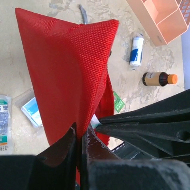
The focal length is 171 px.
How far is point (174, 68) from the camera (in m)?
0.68
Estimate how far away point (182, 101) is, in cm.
14.5
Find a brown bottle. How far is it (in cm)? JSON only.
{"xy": [158, 79], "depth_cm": 51.0}
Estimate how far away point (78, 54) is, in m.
0.10
